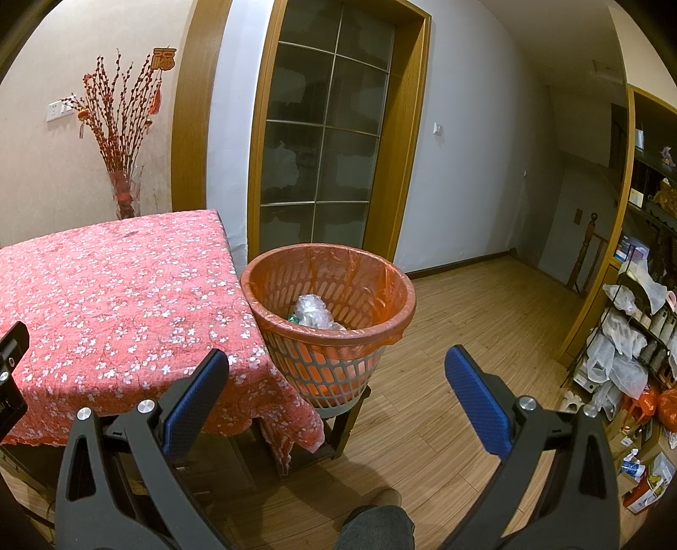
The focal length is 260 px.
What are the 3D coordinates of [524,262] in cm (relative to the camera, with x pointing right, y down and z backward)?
(282.4, -19.1, -319.6)

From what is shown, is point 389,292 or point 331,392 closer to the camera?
point 331,392

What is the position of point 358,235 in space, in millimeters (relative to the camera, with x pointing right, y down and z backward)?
(159, -308, -1987)

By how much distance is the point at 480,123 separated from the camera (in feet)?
5.69

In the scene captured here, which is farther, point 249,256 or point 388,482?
point 249,256

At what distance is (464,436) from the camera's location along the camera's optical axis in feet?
2.92

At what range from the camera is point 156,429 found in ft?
0.18

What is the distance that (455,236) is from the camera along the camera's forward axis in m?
2.22

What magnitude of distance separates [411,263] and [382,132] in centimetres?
104.4

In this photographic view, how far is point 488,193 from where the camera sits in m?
2.25

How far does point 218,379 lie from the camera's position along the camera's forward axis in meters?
0.10

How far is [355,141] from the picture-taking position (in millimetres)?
1590

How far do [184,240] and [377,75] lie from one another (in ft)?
5.60

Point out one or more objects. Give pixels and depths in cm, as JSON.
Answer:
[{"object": "orange-lined basket", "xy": [330, 334], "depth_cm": 29.8}]

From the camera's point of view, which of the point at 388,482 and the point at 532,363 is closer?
the point at 388,482

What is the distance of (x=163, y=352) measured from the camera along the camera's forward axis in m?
0.21

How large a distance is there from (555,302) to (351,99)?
9.527ft

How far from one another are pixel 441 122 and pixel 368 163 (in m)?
0.62
